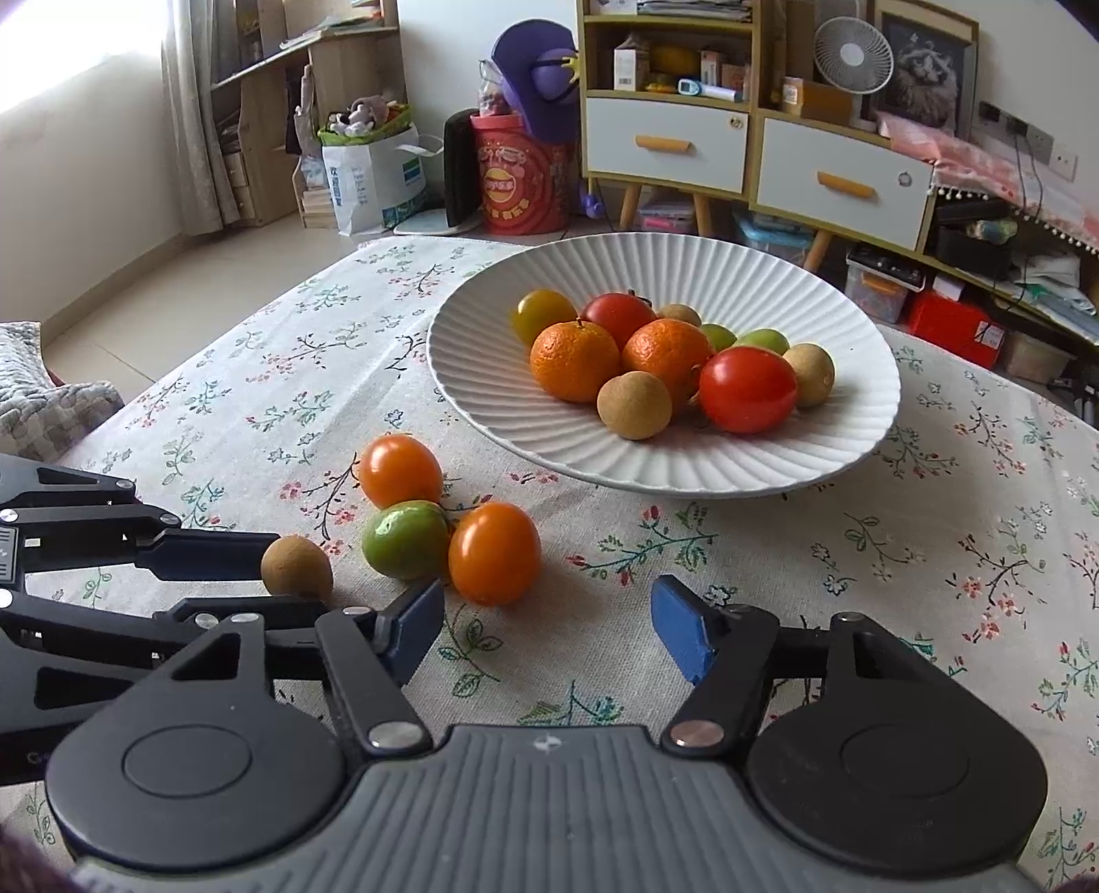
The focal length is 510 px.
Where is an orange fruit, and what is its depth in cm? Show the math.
Pixel: (574, 358)
Edge pixels: (529, 362), (619, 362)
Apparent size = 619 - 529 = 90 px
Actual size ≈ 3.5 cm
Distance = focal length * actual size / apparent size = 510 * 3.5 / 90 = 19.8 cm
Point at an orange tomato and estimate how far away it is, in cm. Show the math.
Pixel: (494, 544)
Edge pixels: (494, 502), (494, 605)
Apparent size = 605 - 502 = 103 px
Actual size ≈ 3.3 cm
Distance = focal length * actual size / apparent size = 510 * 3.3 / 103 = 16.3 cm
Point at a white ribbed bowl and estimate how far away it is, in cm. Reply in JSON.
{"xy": [746, 290], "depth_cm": 25.5}
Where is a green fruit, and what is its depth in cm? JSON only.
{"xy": [406, 540], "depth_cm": 16.1}
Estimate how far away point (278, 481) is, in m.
0.21
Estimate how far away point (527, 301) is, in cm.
22.0
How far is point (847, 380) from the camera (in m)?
0.19
